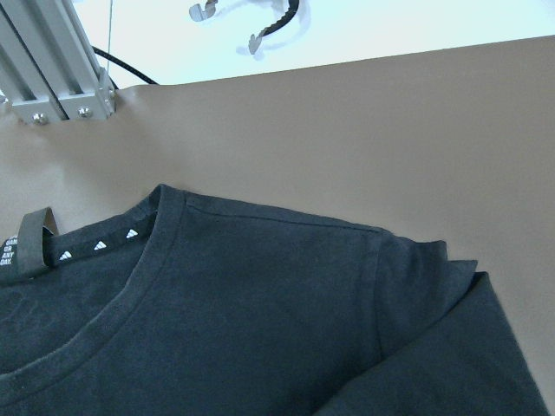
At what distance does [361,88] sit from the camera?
0.339 meters

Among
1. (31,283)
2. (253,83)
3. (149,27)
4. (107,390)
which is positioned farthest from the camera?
(149,27)

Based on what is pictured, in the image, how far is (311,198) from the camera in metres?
0.282

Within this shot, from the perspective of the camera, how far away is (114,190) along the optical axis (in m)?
0.280

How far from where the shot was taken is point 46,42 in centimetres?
25.4

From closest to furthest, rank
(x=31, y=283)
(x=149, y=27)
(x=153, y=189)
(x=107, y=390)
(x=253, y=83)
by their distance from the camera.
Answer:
(x=107, y=390)
(x=31, y=283)
(x=153, y=189)
(x=253, y=83)
(x=149, y=27)

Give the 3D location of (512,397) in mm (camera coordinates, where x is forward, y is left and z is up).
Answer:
(207, -122, -99)

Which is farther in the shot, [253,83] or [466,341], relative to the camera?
[253,83]

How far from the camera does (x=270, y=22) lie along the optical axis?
0.510m

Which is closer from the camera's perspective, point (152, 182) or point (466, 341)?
point (466, 341)

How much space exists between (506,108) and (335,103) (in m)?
0.138

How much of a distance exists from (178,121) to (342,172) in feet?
0.438

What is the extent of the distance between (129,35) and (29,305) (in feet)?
1.272

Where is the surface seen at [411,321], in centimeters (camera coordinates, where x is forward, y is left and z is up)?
(22.6, -7.5, -6.5)

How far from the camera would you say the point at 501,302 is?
0.790ft

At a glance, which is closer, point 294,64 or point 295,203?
point 295,203

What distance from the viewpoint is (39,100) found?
11.29 inches

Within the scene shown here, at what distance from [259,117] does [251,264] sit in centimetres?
13.2

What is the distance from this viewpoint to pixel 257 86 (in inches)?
13.36

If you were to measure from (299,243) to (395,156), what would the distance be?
10.7cm

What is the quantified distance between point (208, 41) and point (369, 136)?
285 mm

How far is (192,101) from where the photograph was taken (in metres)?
0.326

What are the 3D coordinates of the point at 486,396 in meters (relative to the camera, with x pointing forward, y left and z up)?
(0.207, -0.108, -0.098)
